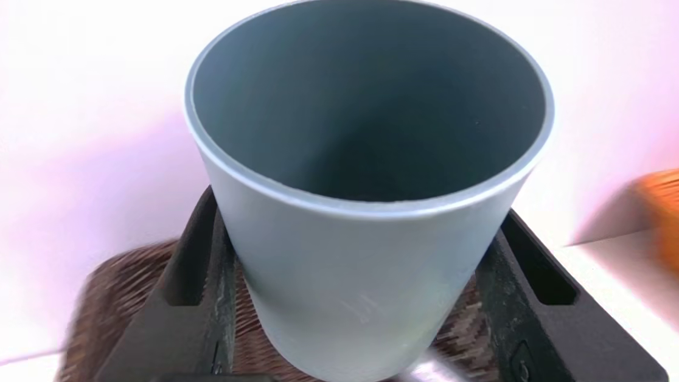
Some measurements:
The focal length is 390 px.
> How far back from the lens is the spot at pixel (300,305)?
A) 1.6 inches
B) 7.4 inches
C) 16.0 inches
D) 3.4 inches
D
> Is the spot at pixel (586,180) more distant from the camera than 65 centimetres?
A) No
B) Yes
A
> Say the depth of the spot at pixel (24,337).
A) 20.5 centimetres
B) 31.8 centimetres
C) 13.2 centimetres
B
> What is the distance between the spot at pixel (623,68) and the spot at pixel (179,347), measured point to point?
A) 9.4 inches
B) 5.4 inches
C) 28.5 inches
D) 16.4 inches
D
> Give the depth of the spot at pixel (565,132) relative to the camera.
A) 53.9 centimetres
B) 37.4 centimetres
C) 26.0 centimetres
B
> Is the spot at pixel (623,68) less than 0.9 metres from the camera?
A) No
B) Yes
B
